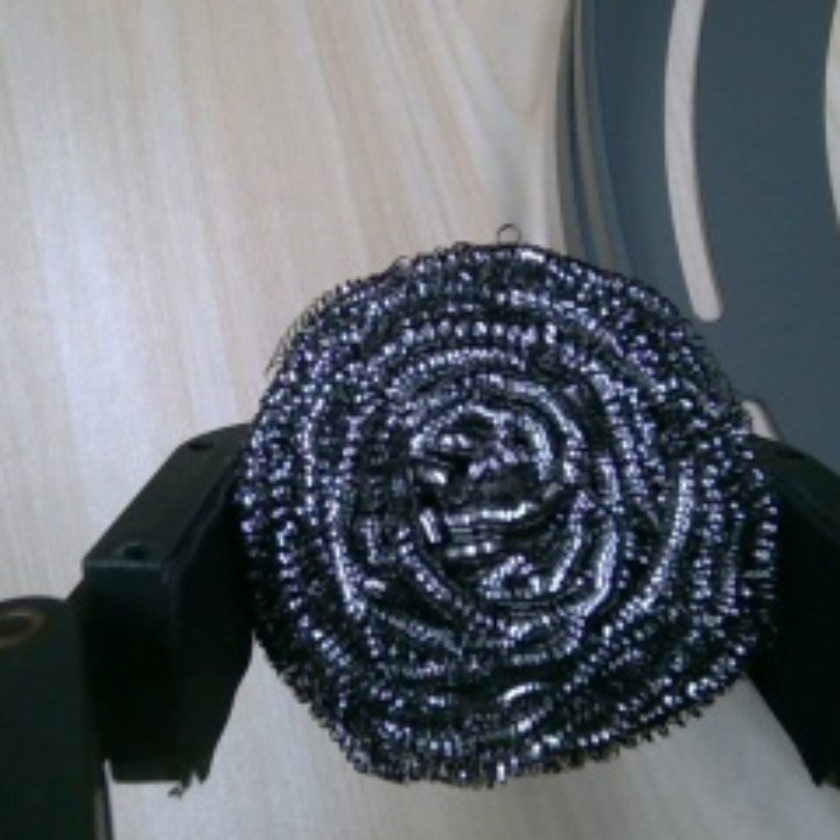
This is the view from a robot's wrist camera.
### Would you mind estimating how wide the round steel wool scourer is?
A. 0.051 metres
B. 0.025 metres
A.

